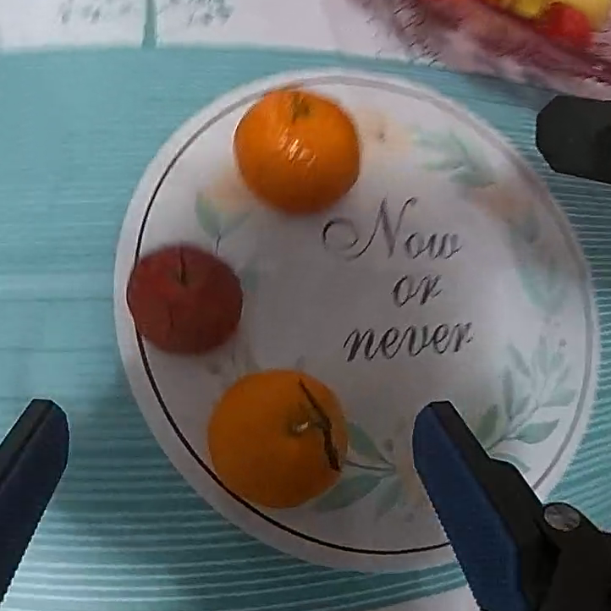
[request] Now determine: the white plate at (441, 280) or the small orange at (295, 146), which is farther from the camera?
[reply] The white plate
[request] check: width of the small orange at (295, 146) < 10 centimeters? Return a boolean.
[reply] True
